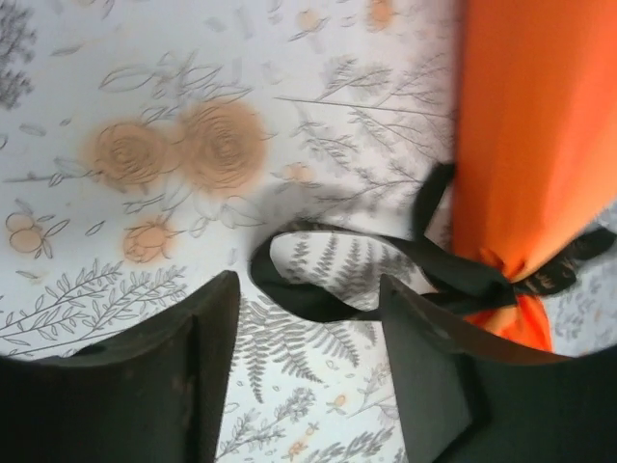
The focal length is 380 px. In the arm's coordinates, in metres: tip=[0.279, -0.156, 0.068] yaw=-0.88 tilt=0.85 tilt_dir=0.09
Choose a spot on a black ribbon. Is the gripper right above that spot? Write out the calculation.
Black ribbon: at (472, 286)
Where the gripper would land: (247, 248)
Offset right in the image ≈ 0.142 m
Offset up in the image ≈ -0.037 m
Image right, in the arm's axes = (cos(yaw), sin(yaw)) = (cos(-0.88), sin(-0.88)) = (0.637, -0.771)
Image up, in the arm's axes = (-sin(yaw), cos(yaw)) = (0.771, 0.637)
Move = offset right × image right + offset up × image up = 0.142 × (0.637, -0.771) + (-0.037) × (0.771, 0.637) = (0.062, -0.133) m
New position = tip + move = (0.279, -0.156) + (0.062, -0.133) = (0.341, -0.289) m
Distance to move = √(0.062² + (-0.133)²) = 0.147 m
Lined up (within 0.02 m)? 0.147 ≥ 0.02, so no
